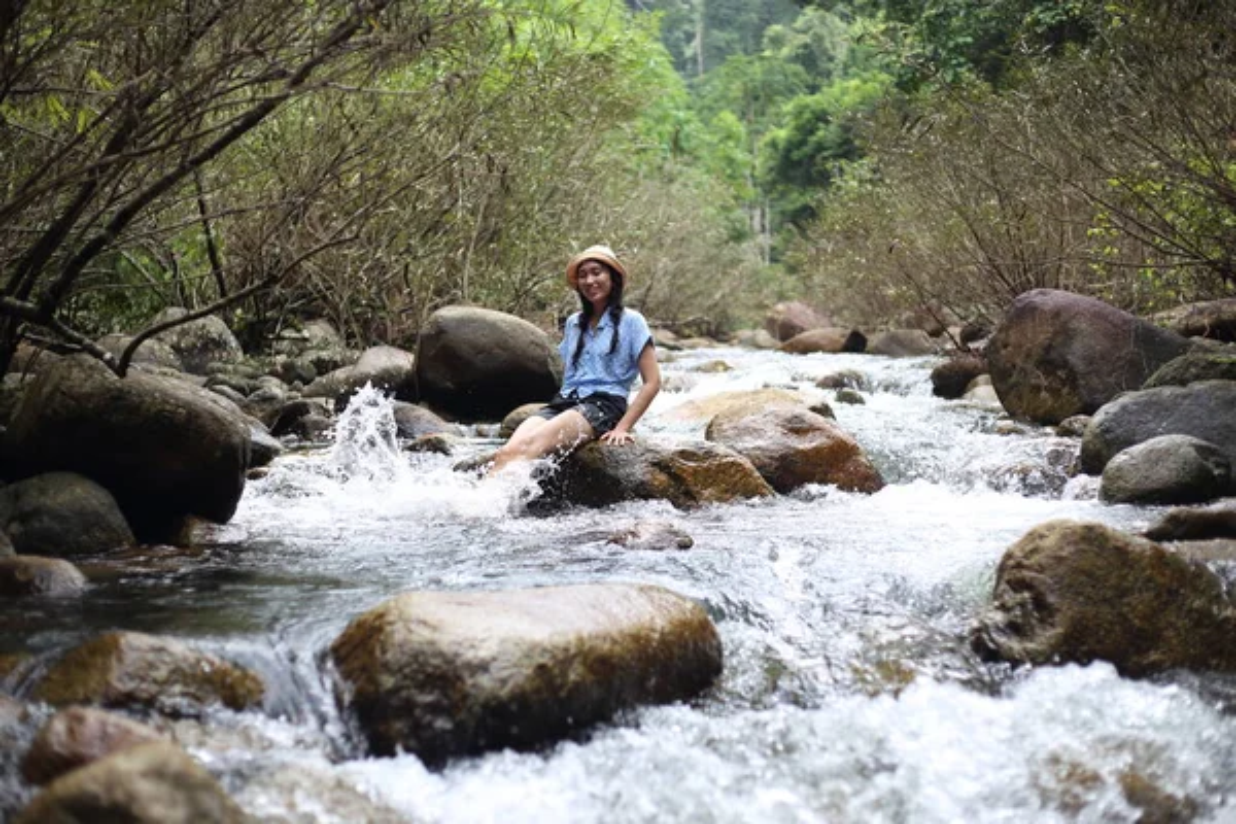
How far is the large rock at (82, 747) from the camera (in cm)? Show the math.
Edge pixels: (23, 778), (153, 728)
Actual size ≈ 36.5 cm
Size in the image = √((153 − 23)² + (778 − 728)²) = 139 px
Focal length ≈ 1230 px
Distance from the camera = focal length × actual size ÷ size in the image = 1230 × 36.5 ÷ 139 = 323.0 cm
